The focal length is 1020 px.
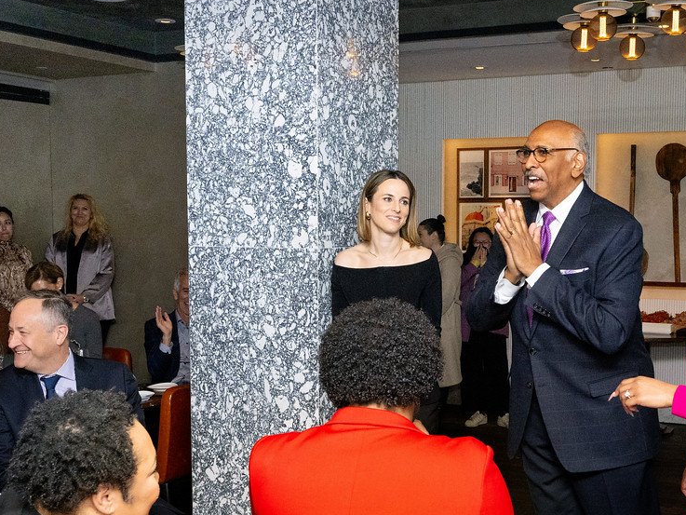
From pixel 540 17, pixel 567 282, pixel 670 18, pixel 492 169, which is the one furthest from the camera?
pixel 492 169

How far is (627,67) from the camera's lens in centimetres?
898

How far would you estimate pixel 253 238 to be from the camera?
4226mm

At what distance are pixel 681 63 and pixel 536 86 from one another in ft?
4.48

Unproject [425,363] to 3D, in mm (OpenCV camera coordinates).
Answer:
(185, 238, 2259)

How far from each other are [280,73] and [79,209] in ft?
20.0

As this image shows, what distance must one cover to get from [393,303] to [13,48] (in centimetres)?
747

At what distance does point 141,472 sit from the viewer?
2.00 metres

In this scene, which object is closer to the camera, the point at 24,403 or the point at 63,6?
the point at 24,403

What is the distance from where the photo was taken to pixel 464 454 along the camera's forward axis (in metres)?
2.00

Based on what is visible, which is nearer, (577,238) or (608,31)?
(577,238)

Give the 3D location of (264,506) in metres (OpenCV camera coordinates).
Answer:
(-0.16, 0.52, 2.09)

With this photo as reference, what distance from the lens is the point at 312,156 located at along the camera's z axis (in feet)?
13.7

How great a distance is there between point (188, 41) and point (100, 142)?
649cm

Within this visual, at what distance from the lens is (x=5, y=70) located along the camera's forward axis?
33.6 ft

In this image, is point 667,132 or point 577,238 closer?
point 577,238

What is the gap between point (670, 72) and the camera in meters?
8.94

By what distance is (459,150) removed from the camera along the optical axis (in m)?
10.2

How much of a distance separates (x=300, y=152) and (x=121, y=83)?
271 inches

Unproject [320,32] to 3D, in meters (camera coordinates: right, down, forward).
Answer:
(-0.09, -0.89, 4.17)

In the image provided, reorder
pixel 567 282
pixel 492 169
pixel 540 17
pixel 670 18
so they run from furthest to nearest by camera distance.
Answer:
pixel 492 169, pixel 540 17, pixel 670 18, pixel 567 282

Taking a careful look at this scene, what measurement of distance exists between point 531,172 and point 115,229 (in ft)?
26.0

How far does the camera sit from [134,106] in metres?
10.5
